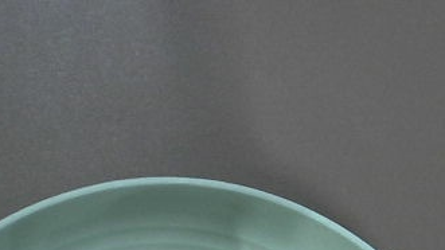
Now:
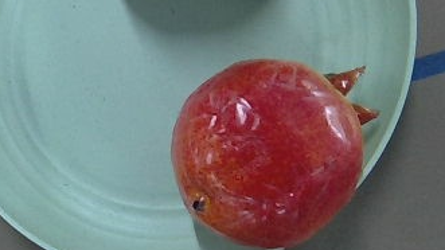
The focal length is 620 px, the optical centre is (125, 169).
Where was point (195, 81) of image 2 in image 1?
out of view
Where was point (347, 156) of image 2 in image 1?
out of view
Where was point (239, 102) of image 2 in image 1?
out of view
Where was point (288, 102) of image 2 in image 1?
out of view
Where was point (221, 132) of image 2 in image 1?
out of view
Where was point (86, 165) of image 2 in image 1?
out of view
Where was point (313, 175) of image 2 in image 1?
out of view
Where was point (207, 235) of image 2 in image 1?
out of view
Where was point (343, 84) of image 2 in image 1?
out of view
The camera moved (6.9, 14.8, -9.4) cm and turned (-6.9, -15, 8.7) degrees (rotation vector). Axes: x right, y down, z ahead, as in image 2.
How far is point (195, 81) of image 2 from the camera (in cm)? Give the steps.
Same point in image 1: out of view, so can't triangulate
Depth ≈ 31.2 cm
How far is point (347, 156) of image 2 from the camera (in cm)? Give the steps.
Same point in image 1: out of view, so can't triangulate
Depth ≈ 23.7 cm
